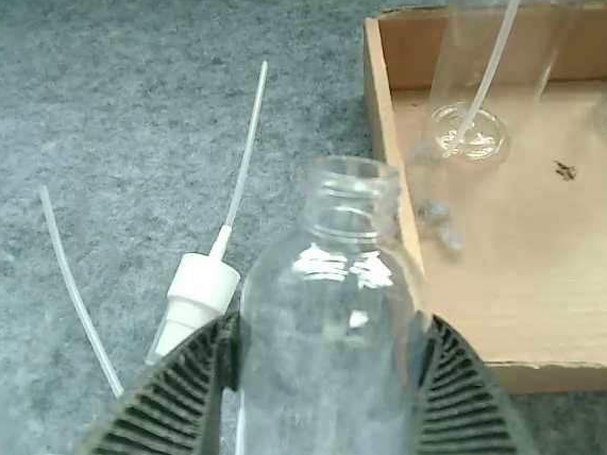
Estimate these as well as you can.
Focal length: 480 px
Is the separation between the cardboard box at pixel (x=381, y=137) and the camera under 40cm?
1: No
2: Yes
2
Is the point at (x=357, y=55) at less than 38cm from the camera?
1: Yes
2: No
1
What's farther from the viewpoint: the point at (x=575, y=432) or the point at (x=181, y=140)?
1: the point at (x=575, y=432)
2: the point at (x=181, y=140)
2
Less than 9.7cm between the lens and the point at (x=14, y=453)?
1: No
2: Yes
1
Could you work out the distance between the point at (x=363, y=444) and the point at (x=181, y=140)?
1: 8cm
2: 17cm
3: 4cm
2
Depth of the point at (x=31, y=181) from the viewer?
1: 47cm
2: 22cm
2
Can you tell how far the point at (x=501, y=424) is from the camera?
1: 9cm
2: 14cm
1
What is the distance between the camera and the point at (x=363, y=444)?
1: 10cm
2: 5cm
1
